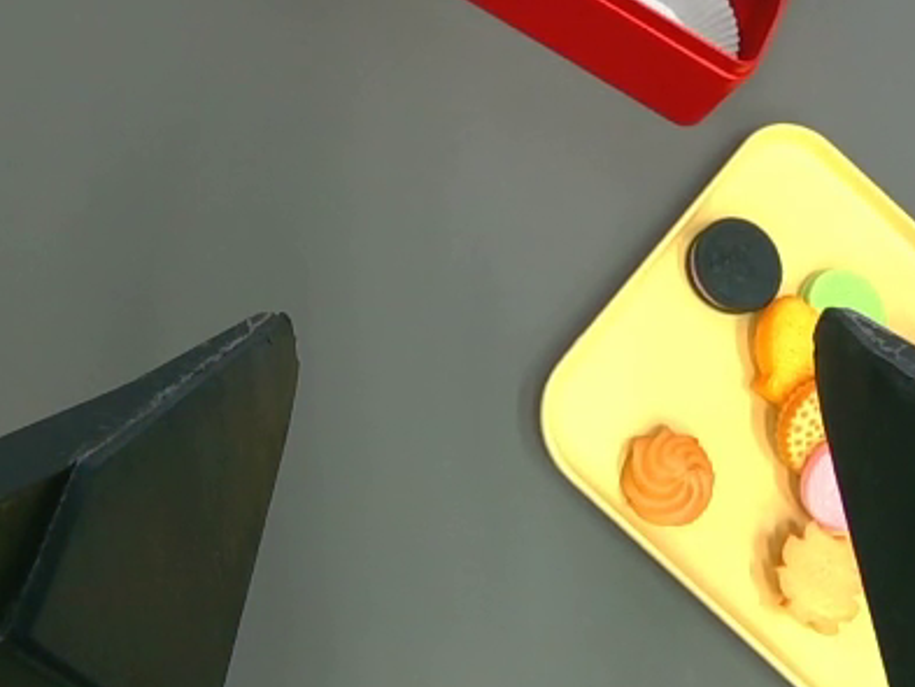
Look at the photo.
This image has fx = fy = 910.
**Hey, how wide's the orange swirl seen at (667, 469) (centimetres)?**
3.8 centimetres

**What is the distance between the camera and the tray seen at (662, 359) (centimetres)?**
41.4 centimetres

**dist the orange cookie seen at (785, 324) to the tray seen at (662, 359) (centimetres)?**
5.9 centimetres

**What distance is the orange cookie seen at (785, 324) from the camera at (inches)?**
16.4 inches

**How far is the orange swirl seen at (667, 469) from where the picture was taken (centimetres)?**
38.6 centimetres

